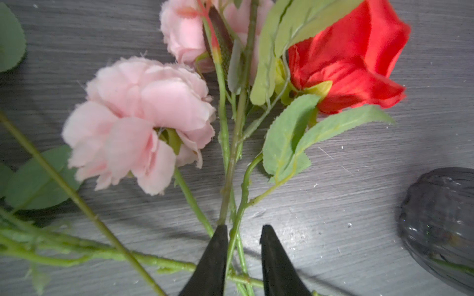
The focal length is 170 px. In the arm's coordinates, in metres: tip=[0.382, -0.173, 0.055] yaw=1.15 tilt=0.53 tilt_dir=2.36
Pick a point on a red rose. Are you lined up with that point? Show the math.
Red rose: pixel (351, 54)
Spot straight below the gripper: (236, 223)
Gap right in the image ≈ 0.056 m
Gap up in the image ≈ 0.094 m
Image right, in the arm's axes = (cos(yaw), sin(yaw)) = (cos(1.15), sin(1.15)) = (0.408, 0.913)
Image up, in the arm's axes = (-sin(yaw), cos(yaw)) = (-0.913, 0.408)
Move = gap right × image right + gap up × image up = 0.056 × (0.408, 0.913) + 0.094 × (-0.913, 0.408) = (-0.063, 0.089) m
Goal = tip + move = (0.382, -0.173) + (-0.063, 0.089) = (0.319, -0.084) m
Distance to move = √((-0.063)² + 0.089²) = 0.109 m
Lined up (within 0.02 m)? 0.109 ≥ 0.02, so no
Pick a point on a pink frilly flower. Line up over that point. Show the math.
Pink frilly flower: pixel (181, 21)
Spot straight below the gripper: (236, 223)
Gap right in the image ≈ -0.034 m
Gap up in the image ≈ 0.112 m
Image right, in the arm's axes = (cos(yaw), sin(yaw)) = (cos(1.15), sin(1.15)) = (0.408, 0.913)
Image up, in the arm's axes = (-sin(yaw), cos(yaw)) = (-0.913, 0.408)
Move = gap right × image right + gap up × image up = -0.034 × (0.408, 0.913) + 0.112 × (-0.913, 0.408) = (-0.116, 0.015) m
Goal = tip + move = (0.382, -0.173) + (-0.116, 0.015) = (0.266, -0.158) m
Distance to move = √((-0.116)² + 0.015²) = 0.117 m
Lined up before the move (within 0.02 m)? 0.117 ≥ 0.02, so no
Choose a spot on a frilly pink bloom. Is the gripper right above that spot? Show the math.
Frilly pink bloom: pixel (144, 95)
Spot straight below the gripper: (236, 223)
Gap right in the image ≈ -0.048 m
Gap up in the image ≈ 0.071 m
Image right, in the arm's axes = (cos(yaw), sin(yaw)) = (cos(1.15), sin(1.15)) = (0.408, 0.913)
Image up, in the arm's axes = (-sin(yaw), cos(yaw)) = (-0.913, 0.408)
Move = gap right × image right + gap up × image up = -0.048 × (0.408, 0.913) + 0.071 × (-0.913, 0.408) = (-0.084, -0.015) m
Goal = tip + move = (0.382, -0.173) + (-0.084, -0.015) = (0.298, -0.188) m
Distance to move = √((-0.084)² + (-0.015)²) = 0.085 m
Lined up (within 0.02 m)? 0.085 ≥ 0.02, so no
